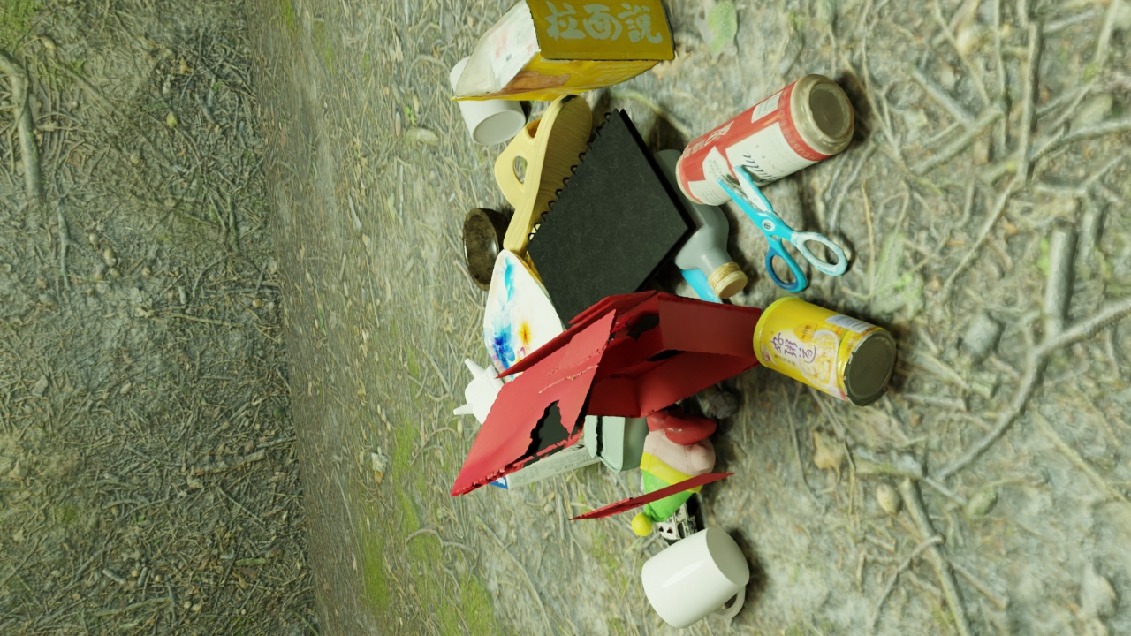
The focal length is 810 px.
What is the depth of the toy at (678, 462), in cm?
88.8
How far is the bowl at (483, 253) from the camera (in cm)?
119.3
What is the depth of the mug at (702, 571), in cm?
87.3
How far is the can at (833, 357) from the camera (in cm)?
68.4
